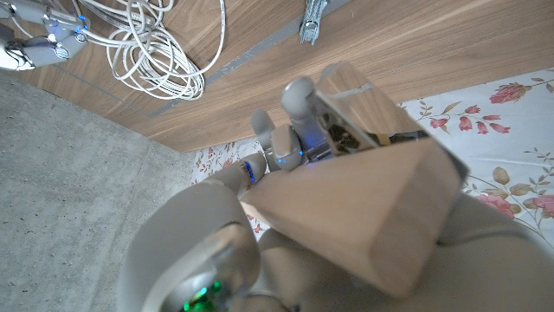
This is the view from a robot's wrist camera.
- Would you say the point at x=245, y=43 is behind the point at x=237, y=76, depth-wise, from the camera's view?
= no
- From where this photo was taken, how far away is the point at x=375, y=67, in m? Number only.
= 0.369
- Is the point at x=483, y=181 located more distant from the camera compared to the point at x=90, y=208?
= no
- From the camera's point of view, which is nearer: the point at x=69, y=108 or the point at x=460, y=48?
= point at x=460, y=48
